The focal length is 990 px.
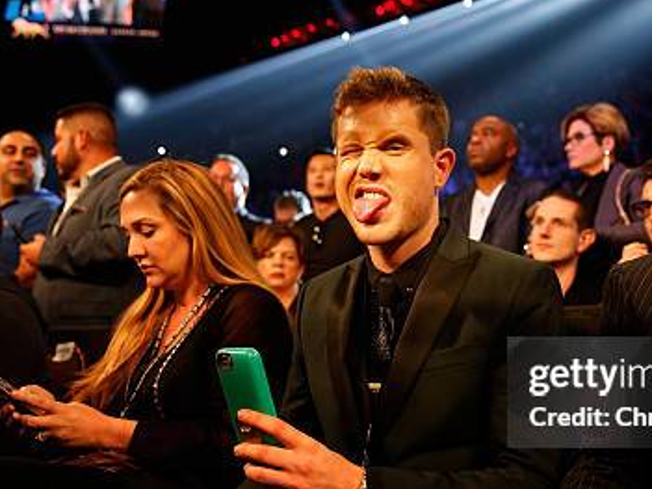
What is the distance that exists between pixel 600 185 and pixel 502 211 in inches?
20.3

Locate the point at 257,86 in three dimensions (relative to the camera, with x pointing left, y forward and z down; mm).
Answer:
(999, 14681, -2316)

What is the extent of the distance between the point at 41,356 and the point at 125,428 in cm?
76

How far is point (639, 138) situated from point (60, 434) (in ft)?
23.4

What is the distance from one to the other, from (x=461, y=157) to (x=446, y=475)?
347 inches

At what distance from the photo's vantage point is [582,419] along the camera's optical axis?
1.91 m

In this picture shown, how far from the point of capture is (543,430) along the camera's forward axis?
1.93m

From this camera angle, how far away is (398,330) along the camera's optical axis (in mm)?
2131

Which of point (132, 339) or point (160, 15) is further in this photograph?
point (160, 15)

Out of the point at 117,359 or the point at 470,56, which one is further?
the point at 470,56

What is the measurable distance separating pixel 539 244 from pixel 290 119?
10.4 metres

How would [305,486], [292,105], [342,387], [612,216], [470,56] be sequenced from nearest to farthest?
[305,486] → [342,387] → [612,216] → [470,56] → [292,105]

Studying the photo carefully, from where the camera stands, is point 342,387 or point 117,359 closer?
point 342,387

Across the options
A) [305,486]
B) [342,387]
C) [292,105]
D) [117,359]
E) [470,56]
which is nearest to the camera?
[305,486]

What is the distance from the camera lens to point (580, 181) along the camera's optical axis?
5267mm

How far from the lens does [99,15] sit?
12578 millimetres

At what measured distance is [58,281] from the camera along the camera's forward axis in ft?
15.4

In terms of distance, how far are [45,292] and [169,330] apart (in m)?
1.96

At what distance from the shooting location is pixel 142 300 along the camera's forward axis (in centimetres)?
313

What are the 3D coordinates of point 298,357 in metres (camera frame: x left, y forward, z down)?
(0.06, 2.26, 0.26)

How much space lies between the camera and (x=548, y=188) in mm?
4914

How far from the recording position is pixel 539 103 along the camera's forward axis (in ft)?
35.0

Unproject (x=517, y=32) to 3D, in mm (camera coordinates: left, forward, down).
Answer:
(-2203, 11290, -2440)
